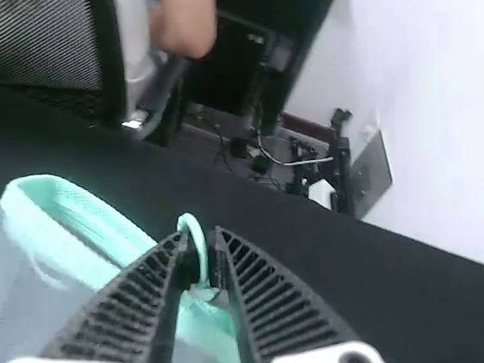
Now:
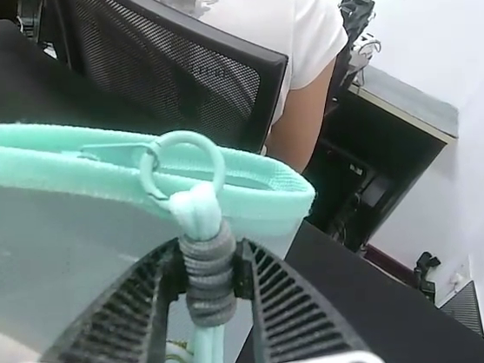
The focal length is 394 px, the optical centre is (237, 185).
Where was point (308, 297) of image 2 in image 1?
on the gripper
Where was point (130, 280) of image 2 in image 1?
on the gripper
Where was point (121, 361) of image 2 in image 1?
on the gripper
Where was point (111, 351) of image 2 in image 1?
on the gripper
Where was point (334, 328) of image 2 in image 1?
on the gripper
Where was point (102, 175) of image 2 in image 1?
out of view
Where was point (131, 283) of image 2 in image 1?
on the gripper
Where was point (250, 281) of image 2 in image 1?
on the gripper
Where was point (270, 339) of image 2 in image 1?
on the gripper
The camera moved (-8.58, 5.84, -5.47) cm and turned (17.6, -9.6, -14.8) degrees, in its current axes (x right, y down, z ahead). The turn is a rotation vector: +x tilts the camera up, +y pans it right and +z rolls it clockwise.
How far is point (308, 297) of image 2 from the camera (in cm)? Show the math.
Same point in image 1: it moves with the camera, so can't triangulate
Depth by eye ≈ 9.9 cm
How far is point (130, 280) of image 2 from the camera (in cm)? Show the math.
Same point in image 1: it moves with the camera, so can't triangulate
Depth by eye ≈ 10.0 cm
